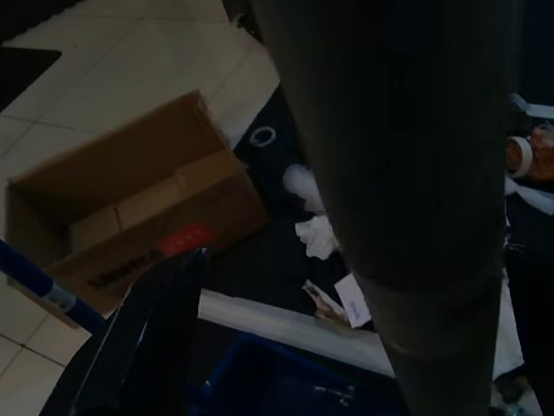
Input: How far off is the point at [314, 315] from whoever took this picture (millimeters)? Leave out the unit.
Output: 955
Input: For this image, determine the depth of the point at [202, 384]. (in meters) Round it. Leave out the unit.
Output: 0.93
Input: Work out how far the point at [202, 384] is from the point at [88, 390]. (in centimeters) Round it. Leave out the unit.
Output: 92
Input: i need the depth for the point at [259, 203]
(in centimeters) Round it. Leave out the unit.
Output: 104
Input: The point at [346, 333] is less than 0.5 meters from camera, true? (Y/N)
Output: N.
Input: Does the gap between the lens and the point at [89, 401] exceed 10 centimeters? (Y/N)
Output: N.
